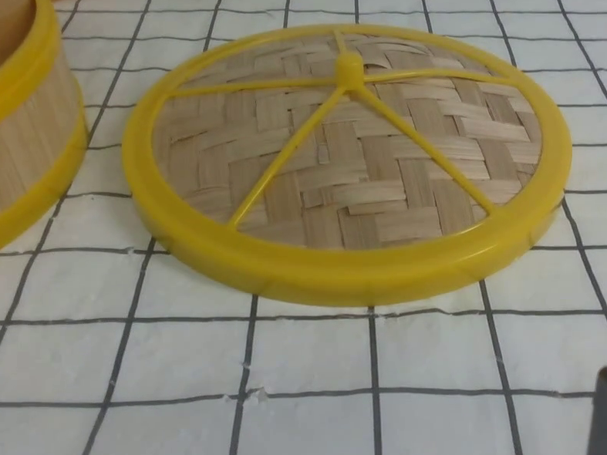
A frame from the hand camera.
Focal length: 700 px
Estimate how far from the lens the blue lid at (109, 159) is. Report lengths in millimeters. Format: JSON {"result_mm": null}
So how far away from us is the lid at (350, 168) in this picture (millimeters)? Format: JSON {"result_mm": 310}
